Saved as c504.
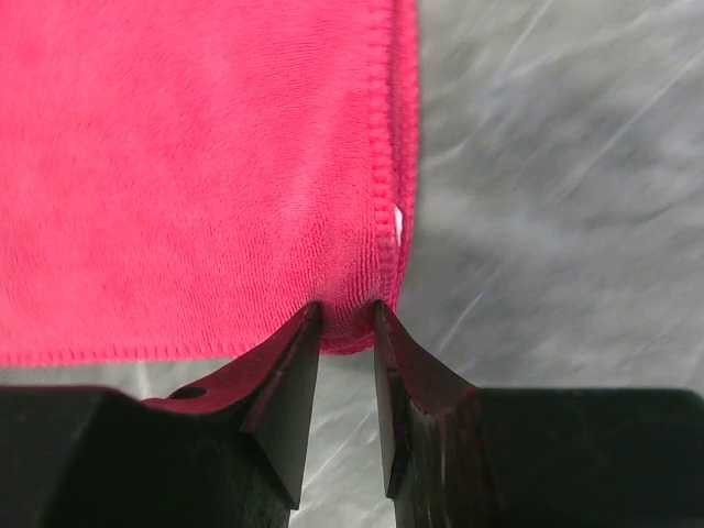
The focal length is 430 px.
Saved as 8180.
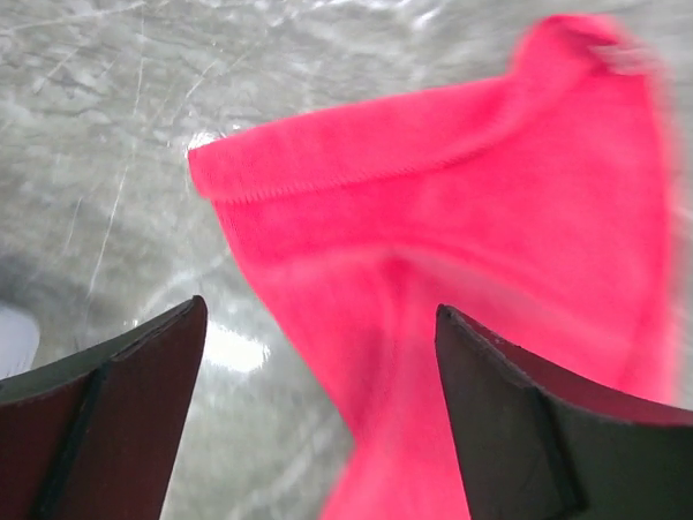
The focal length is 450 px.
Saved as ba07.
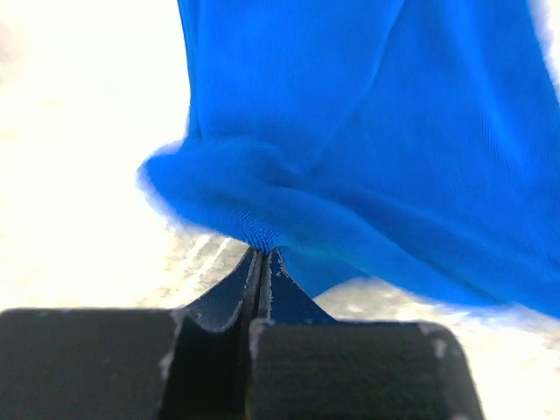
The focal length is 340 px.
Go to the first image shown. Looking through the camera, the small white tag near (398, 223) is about 5.3 inches away.
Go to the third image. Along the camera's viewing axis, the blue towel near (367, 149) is 8.9 inches out.
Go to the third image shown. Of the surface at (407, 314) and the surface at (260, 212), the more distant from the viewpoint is the surface at (407, 314).
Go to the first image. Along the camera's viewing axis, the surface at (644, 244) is 5.5 inches out.
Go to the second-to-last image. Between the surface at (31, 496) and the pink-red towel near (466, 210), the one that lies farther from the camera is the pink-red towel near (466, 210).
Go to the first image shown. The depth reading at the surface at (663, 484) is 1.2 inches.
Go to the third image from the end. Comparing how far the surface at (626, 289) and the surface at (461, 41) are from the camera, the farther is the surface at (626, 289).
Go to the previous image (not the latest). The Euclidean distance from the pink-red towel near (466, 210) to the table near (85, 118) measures 9.7 inches.
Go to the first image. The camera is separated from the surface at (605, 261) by 5.6 inches.
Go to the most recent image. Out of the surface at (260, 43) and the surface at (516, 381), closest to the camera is the surface at (260, 43).
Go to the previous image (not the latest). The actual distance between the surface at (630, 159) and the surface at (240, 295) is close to 10.4 inches.
